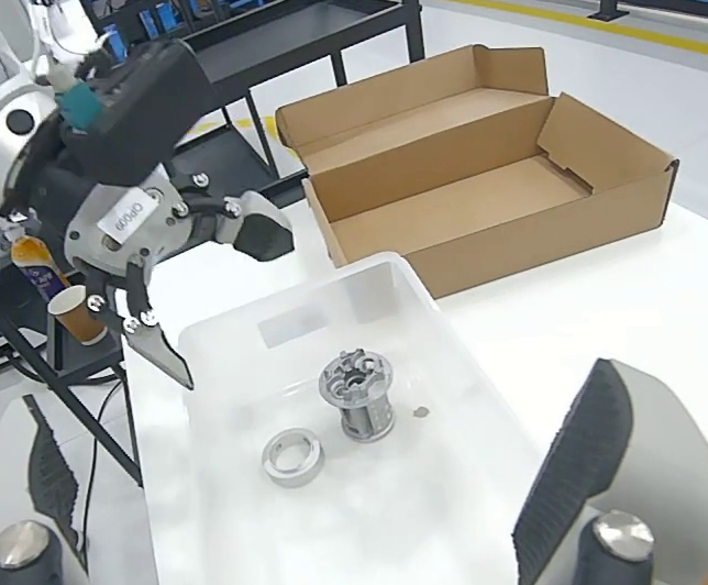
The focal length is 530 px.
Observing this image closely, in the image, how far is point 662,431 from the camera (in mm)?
80

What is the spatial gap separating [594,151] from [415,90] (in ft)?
1.108

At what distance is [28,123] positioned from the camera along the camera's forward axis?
0.283 meters

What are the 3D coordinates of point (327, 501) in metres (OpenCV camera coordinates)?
(-0.022, 0.156, 0.378)

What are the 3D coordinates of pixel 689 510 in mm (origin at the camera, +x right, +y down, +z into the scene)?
(49, 32, 75)

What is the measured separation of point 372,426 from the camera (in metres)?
0.404

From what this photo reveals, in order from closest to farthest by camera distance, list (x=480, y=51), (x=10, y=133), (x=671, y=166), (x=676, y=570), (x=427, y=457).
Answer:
(x=676, y=570)
(x=10, y=133)
(x=427, y=457)
(x=671, y=166)
(x=480, y=51)

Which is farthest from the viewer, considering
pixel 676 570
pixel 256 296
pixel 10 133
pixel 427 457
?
pixel 256 296

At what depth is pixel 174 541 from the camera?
37.7 cm

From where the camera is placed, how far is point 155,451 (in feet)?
1.472

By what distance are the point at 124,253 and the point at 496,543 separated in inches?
11.47

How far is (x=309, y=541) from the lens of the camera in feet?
1.169

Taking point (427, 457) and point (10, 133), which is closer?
point (10, 133)

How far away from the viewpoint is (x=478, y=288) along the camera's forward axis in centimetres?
52.0

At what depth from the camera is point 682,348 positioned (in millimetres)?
410

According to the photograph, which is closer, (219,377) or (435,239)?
(219,377)

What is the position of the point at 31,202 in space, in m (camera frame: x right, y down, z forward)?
(-0.189, -0.051, 0.300)

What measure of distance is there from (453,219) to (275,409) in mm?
304

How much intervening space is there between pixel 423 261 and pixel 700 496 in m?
0.428

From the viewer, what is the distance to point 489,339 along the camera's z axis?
464 mm

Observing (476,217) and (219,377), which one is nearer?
(219,377)

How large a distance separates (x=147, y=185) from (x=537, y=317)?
13.21 inches

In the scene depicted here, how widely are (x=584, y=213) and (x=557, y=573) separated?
483 mm
